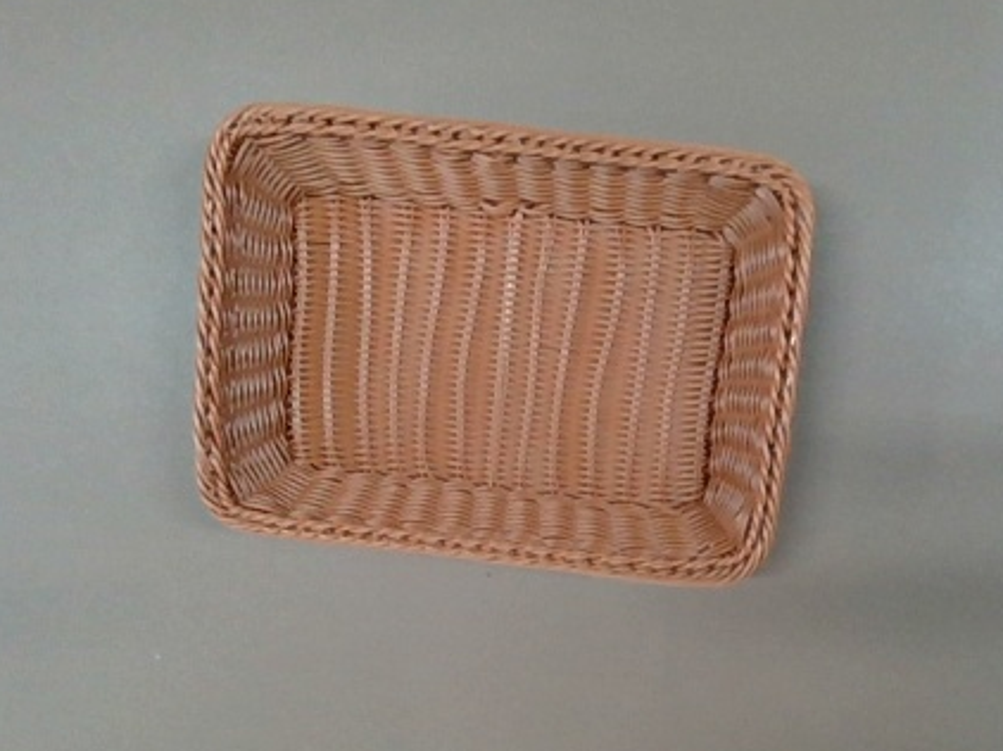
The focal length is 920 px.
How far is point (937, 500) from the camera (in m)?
0.59
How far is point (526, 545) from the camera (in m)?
0.55
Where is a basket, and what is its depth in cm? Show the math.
Pixel: (493, 341)
Endpoints: (201, 311), (794, 376)
Span in pixels = √((794 − 201)² + (376 − 311)²) = 597 px
True span ≈ 34.4 cm
Depth = focal length × true span ÷ span in pixels = 920 × 34.4 ÷ 597 = 53.0 cm
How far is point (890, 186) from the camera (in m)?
0.56
